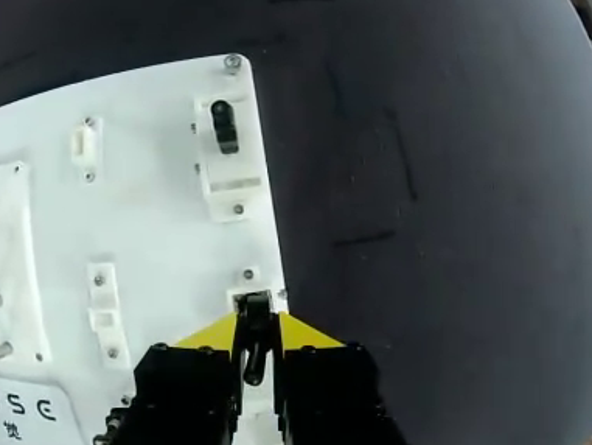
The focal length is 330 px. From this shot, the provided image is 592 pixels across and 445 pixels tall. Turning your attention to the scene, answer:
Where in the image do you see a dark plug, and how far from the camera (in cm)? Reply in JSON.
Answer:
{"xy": [254, 357], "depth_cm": 9.9}

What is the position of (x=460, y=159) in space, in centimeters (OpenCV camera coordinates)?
(10.9, -3.9, 19.5)

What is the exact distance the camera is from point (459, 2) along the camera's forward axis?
0.682ft

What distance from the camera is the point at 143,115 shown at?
0.157m

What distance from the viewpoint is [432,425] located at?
0.183m

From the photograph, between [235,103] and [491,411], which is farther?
[491,411]

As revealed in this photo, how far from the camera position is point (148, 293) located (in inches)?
6.01

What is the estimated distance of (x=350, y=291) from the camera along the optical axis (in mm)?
178

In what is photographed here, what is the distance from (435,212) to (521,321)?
11.8 cm

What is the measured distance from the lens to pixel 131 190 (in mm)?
154

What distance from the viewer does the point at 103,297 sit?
14.7cm

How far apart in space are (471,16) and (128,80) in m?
0.268

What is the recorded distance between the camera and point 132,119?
6.13 inches

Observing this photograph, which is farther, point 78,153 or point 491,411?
point 491,411

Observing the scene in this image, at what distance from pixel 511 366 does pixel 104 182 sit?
30.2 cm

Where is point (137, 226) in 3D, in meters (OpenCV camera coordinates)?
(-0.080, 0.003, 0.154)

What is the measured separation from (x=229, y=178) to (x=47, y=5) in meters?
0.214

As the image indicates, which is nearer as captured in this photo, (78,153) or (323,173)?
(78,153)
